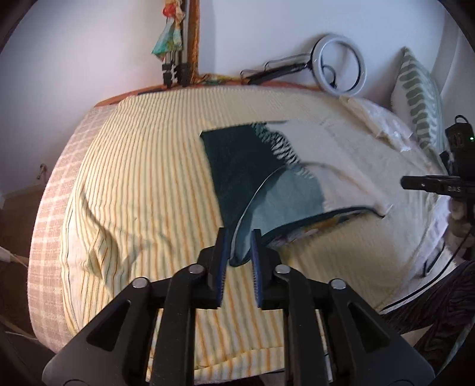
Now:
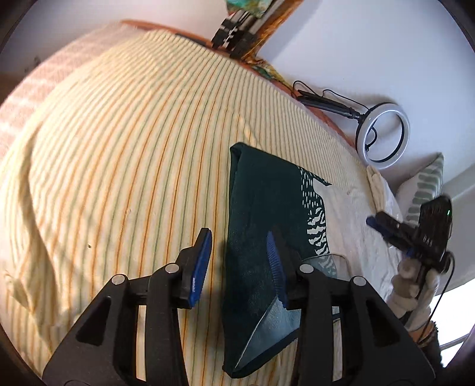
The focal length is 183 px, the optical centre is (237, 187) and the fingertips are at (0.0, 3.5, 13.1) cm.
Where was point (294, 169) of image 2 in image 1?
[248, 126]
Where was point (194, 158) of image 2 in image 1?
[180, 155]
